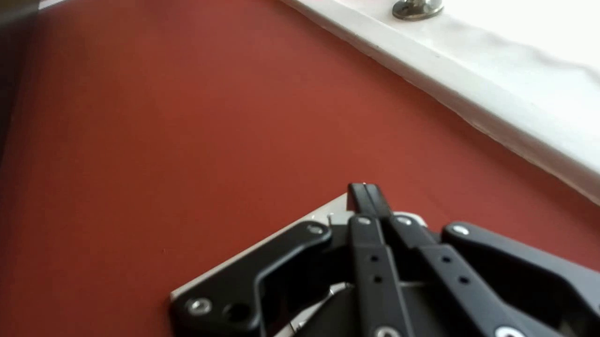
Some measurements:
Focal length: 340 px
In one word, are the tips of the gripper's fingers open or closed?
Closed
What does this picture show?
A black robotic gripper is seen over a reddish-brown surface, with a white flat piece beneath it and a white ledge and shiny metal knob at the upper right.
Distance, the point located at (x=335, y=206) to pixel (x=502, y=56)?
24.5 cm
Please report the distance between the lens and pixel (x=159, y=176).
34.2 cm
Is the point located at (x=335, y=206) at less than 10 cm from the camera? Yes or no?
no
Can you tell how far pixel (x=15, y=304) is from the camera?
27.0 cm
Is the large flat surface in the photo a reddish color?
Yes, reddish-brown.
